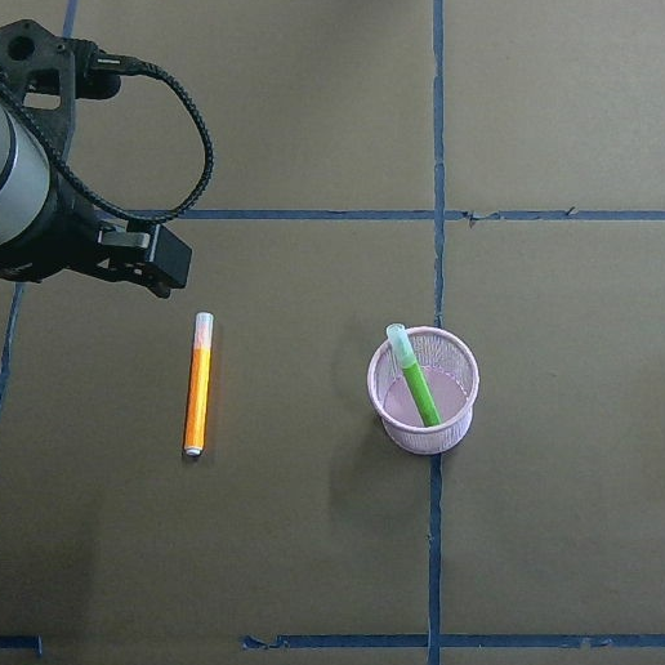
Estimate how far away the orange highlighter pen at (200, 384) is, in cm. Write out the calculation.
Actual size ≈ 13.7 cm
Endpoints: (192, 456), (207, 311)
Size in the image = √((207 - 192)² + (456 - 311)²) = 146 px
Focal length ≈ 900 px
Distance = focal length · actual size / size in the image = 900 · 13.7 / 146 = 84.5 cm
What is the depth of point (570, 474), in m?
0.807
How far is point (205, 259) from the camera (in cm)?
87.9
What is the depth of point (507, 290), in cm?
86.9
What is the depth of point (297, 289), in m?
0.868
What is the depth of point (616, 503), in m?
0.797
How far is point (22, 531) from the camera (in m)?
0.788
